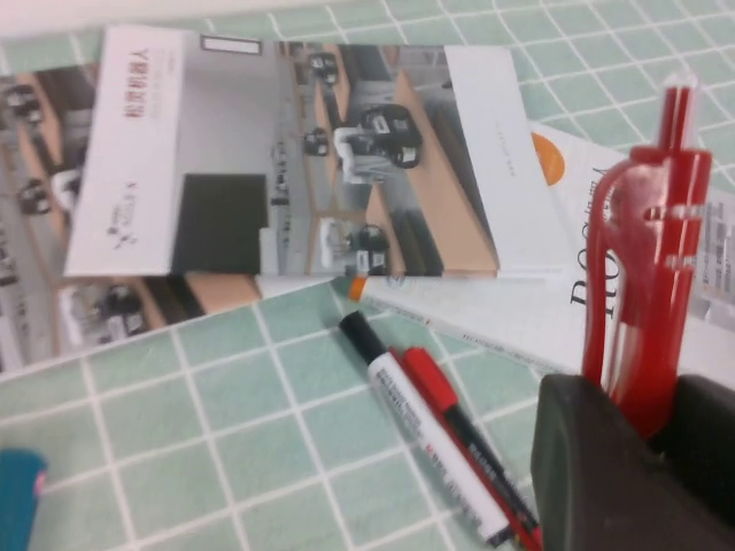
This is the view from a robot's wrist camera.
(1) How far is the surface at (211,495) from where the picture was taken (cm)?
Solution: 34.3 cm.
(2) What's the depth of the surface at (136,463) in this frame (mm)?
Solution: 344 mm.
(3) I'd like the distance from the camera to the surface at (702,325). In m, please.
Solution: 0.459 m.
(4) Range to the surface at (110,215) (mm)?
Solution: 406 mm.
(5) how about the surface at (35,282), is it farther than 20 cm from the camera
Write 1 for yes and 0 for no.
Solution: 1
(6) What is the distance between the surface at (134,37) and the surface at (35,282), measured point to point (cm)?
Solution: 21.2 cm.
